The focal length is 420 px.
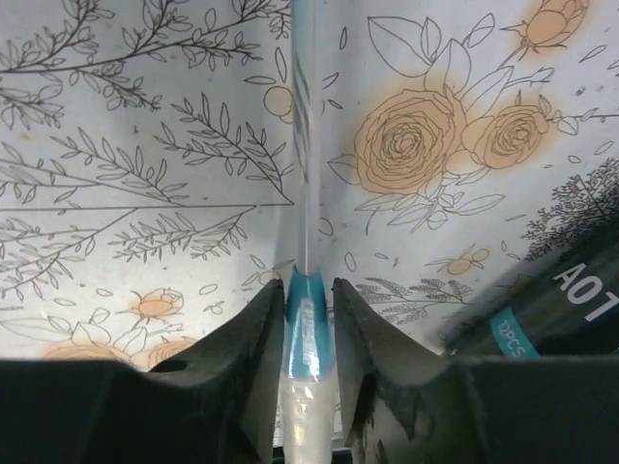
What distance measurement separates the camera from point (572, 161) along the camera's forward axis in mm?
167

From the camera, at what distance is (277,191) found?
14.8 centimetres

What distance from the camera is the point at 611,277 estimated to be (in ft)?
0.560

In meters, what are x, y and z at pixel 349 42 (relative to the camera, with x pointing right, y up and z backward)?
(0.011, 0.054, -0.119)

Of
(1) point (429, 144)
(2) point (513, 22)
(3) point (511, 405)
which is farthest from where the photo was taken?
(1) point (429, 144)

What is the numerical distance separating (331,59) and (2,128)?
0.309 feet

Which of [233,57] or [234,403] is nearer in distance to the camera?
[234,403]

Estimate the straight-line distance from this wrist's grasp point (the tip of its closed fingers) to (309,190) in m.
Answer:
0.035

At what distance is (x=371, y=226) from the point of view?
168 mm

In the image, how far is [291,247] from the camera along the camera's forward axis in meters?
0.167

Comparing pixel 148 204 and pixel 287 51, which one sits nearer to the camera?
pixel 287 51

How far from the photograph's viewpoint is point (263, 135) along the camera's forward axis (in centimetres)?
13.3

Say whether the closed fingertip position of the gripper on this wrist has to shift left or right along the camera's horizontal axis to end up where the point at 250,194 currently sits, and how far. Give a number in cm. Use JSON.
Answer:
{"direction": "left", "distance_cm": 2.0}

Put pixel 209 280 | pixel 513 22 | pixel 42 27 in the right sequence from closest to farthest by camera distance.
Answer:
pixel 42 27, pixel 513 22, pixel 209 280

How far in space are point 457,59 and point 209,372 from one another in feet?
0.380

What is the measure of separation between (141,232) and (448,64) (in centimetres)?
11.6

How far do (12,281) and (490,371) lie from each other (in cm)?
16.9

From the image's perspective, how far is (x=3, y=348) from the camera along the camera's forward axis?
17.1 cm

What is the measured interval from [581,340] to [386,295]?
8.4cm

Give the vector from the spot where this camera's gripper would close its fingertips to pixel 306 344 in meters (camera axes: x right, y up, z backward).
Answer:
(-0.001, -0.023, -0.008)

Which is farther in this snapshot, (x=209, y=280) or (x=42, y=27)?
(x=209, y=280)

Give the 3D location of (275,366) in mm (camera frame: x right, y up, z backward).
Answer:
(-11, -42, -128)

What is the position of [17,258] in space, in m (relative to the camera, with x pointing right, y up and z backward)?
(-0.101, -0.009, -0.144)

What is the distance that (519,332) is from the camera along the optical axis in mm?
192

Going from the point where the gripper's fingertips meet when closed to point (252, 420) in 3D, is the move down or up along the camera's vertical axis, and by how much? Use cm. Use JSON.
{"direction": "down", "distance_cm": 1.8}

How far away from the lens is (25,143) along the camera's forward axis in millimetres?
119
